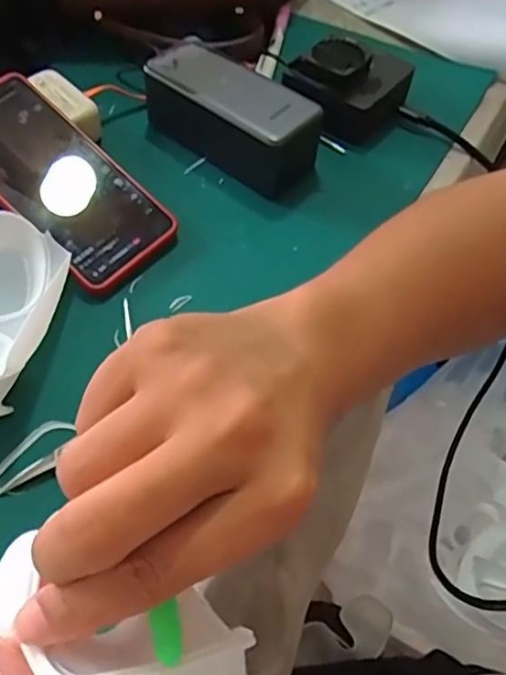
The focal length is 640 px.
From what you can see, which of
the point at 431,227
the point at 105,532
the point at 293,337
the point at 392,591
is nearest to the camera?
the point at 105,532

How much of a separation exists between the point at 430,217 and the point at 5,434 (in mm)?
249

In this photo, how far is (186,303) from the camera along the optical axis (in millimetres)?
398

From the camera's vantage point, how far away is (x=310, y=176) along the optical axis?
463 millimetres

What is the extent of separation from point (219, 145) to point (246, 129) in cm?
4.1

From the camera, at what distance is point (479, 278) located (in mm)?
322

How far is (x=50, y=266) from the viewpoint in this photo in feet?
1.24

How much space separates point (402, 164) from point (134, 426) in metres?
0.36

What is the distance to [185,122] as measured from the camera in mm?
453

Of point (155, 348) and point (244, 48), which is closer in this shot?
point (155, 348)

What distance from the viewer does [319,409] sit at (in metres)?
0.22

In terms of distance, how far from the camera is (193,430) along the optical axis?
16.7 centimetres

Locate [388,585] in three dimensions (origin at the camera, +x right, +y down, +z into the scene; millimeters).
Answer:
(117, 218, 574)

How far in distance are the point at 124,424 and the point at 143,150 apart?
0.34 m

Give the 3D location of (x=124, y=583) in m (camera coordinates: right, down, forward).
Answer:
(-0.034, 0.065, 0.167)

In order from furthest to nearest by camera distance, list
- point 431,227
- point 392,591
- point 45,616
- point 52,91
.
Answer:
point 392,591 → point 52,91 → point 431,227 → point 45,616

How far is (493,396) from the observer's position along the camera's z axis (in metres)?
0.88

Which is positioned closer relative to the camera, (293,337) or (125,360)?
(125,360)

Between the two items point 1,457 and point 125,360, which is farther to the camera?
point 1,457

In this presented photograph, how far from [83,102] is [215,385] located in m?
0.35

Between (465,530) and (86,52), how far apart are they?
0.65 meters

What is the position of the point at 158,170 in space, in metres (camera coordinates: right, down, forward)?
(-0.069, -0.122, 0.457)

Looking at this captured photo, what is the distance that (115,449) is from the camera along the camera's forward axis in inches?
6.74
